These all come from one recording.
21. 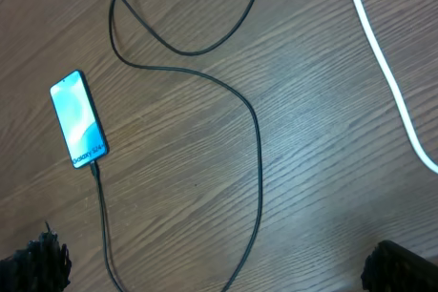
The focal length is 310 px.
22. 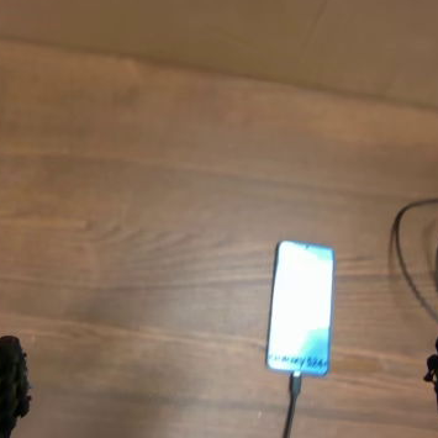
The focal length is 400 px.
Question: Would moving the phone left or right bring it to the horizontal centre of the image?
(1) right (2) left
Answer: (2) left

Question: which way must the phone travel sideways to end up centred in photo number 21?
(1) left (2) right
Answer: (2) right

